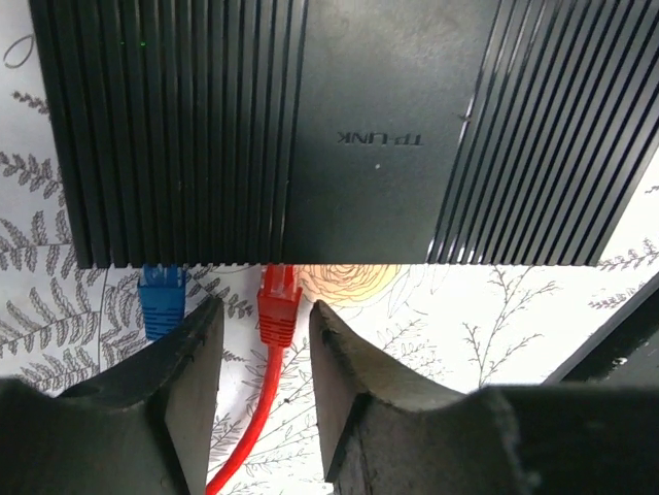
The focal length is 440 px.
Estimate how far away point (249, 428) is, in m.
0.17
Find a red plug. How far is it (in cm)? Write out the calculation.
Pixel: (279, 296)
Edges: (257, 301), (297, 309)
Apparent size = sqrt((297 - 257)^2 + (309 - 301)^2) = 41 px
Real size: about 1.3 cm
Distance from the camera = focal length * real size / apparent size = 440 * 1.3 / 41 = 14.0 cm
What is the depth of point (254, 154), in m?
0.10
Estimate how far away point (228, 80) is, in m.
0.09
